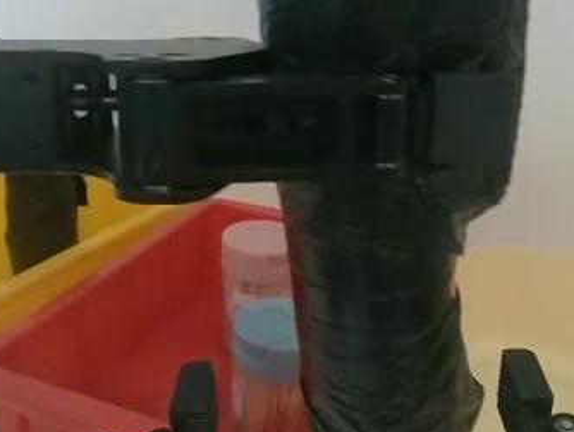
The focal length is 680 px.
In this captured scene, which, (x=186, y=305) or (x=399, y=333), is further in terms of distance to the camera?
(x=186, y=305)

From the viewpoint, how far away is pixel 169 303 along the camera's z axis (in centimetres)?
45.0

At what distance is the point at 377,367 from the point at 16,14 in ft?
1.929

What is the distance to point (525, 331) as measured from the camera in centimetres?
44.5

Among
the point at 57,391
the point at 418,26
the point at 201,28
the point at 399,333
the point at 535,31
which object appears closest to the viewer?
the point at 418,26

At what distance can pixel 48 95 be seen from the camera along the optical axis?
0.436 ft

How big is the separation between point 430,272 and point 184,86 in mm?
66

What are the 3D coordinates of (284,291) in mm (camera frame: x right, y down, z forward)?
(-1, 46, 407)

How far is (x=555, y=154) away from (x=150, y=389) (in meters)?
0.309

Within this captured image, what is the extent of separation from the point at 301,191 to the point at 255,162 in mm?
20

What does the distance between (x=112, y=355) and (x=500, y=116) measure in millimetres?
325

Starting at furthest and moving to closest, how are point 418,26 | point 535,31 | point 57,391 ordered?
point 535,31
point 57,391
point 418,26

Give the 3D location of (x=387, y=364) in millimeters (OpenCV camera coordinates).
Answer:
(24, 35, 157)

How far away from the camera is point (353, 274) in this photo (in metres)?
0.145

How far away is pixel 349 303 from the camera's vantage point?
0.493 feet

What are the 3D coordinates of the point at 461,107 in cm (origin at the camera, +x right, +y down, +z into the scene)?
(3.2, -2.0, 12.2)

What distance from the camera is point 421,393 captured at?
16.3 cm

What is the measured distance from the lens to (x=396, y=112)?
0.389 feet

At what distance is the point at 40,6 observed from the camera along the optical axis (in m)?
0.619

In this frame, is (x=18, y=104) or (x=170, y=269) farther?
(x=170, y=269)

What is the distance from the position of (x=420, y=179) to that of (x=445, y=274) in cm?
3.0

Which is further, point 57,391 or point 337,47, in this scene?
point 57,391

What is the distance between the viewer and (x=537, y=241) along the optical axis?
0.485 m
